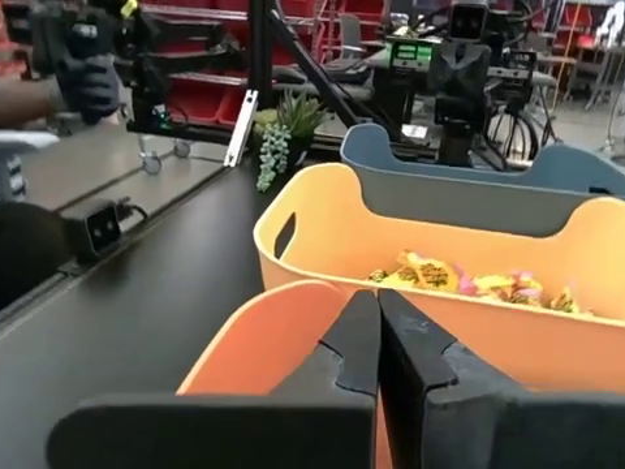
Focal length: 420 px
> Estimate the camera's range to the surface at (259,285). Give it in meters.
About 0.395 m
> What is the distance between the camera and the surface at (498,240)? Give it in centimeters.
About 34.7 cm
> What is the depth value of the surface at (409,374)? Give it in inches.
About 2.8 in
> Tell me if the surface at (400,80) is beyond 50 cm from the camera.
Yes
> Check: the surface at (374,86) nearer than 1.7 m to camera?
Yes
